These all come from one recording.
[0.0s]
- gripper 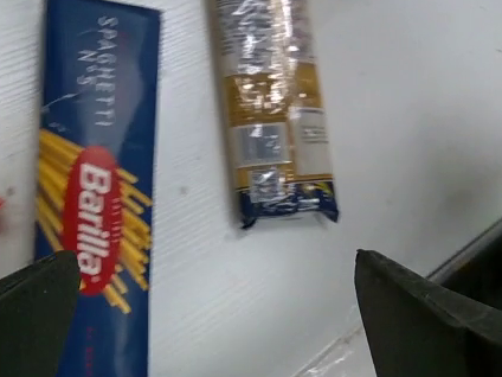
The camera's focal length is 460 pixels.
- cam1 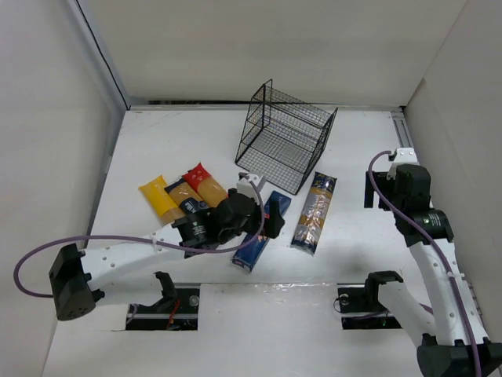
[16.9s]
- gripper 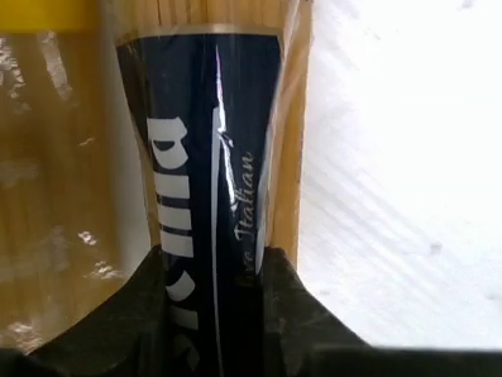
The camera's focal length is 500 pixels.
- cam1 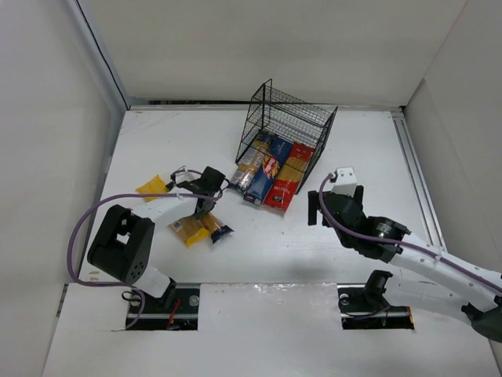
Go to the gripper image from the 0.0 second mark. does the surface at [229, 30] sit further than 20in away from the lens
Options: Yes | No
No

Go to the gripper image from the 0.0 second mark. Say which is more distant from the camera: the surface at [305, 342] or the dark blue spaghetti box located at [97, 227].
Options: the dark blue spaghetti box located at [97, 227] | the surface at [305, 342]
the surface at [305, 342]

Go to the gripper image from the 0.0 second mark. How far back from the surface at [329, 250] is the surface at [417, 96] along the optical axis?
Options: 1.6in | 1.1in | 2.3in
2.3in

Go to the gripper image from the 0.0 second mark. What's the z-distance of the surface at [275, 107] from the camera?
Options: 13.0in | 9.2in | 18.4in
13.0in

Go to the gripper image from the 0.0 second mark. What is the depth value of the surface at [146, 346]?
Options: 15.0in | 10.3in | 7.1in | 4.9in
10.3in

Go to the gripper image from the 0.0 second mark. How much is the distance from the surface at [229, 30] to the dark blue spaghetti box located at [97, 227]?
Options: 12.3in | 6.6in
6.6in

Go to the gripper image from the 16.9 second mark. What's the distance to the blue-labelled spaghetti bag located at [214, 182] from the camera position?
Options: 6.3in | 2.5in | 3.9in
3.9in

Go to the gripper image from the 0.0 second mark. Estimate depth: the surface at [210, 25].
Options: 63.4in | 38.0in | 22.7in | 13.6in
13.6in

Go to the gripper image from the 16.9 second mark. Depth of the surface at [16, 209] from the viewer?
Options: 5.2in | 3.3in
5.2in

